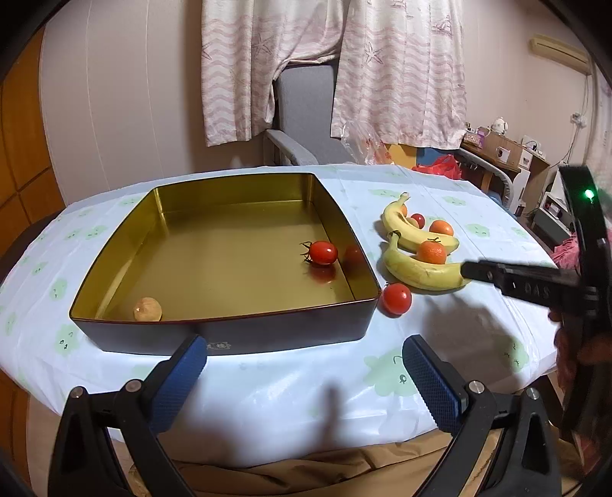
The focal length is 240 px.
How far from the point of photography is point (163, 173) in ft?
3.626

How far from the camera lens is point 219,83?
75.7 centimetres

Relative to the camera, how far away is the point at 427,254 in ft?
0.823

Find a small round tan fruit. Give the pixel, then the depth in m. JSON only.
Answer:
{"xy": [147, 310], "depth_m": 0.175}

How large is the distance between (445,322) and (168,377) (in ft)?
0.788

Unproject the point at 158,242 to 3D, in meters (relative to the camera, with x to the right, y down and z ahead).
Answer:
(-0.207, -0.034, 0.290)

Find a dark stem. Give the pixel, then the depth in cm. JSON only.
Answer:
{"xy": [308, 253], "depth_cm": 26.3}

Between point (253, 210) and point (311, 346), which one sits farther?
point (253, 210)

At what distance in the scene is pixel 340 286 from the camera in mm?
245

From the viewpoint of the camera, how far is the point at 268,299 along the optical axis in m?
0.228

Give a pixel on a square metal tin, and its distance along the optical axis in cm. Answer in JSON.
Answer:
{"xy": [230, 329], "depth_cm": 15.2}

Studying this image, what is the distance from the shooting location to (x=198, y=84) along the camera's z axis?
84.2 cm

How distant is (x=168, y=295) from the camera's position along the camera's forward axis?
0.725 feet

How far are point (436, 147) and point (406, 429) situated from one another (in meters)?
1.477

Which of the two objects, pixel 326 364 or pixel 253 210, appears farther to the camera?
pixel 253 210

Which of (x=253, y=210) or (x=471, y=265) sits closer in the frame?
(x=471, y=265)

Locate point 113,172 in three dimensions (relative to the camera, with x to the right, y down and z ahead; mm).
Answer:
(-1130, -564, 969)

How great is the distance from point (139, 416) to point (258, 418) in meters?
0.114

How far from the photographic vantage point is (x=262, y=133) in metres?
1.102

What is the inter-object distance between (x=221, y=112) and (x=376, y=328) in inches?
43.20
